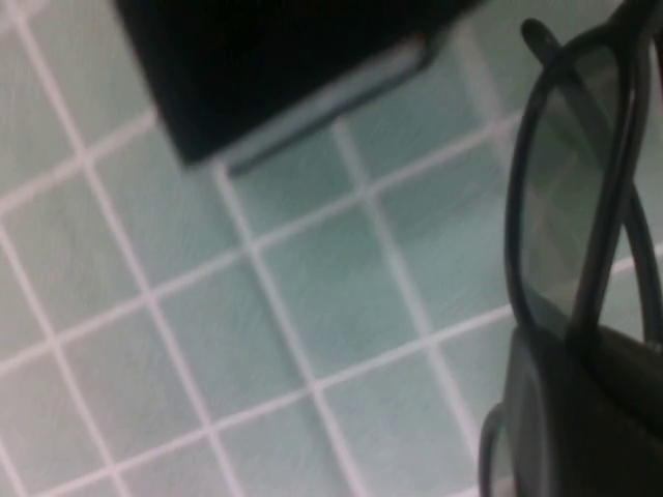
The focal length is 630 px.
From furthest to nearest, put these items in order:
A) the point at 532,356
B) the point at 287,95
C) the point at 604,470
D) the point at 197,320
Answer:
the point at 197,320 → the point at 287,95 → the point at 532,356 → the point at 604,470

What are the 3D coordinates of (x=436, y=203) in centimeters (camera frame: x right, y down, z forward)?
(3.3, -1.8, 19.4)

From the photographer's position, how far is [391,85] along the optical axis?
0.626ft

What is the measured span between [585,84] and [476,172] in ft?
0.12

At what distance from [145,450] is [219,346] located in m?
0.05

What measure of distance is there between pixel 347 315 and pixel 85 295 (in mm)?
96

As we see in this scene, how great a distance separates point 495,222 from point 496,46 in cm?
5.1

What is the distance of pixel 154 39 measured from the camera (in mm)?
164

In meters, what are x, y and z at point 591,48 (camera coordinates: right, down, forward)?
(0.073, -0.059, 0.176)

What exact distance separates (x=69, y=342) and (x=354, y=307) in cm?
10.7

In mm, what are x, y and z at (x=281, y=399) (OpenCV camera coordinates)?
(-17, 47, 216)

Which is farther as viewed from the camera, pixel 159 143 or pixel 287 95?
pixel 159 143

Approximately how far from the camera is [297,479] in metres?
0.22

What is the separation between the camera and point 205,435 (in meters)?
0.22

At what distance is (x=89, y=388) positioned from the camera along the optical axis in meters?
0.23

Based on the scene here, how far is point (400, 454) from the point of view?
0.686 ft

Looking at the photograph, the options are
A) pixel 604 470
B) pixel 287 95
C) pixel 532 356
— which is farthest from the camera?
pixel 287 95

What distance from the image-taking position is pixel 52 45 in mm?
214

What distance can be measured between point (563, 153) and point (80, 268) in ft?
0.54

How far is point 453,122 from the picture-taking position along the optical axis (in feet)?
0.62

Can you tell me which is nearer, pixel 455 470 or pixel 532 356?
pixel 532 356

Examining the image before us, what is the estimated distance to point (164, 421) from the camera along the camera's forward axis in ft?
0.74

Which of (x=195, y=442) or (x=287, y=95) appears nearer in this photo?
(x=287, y=95)
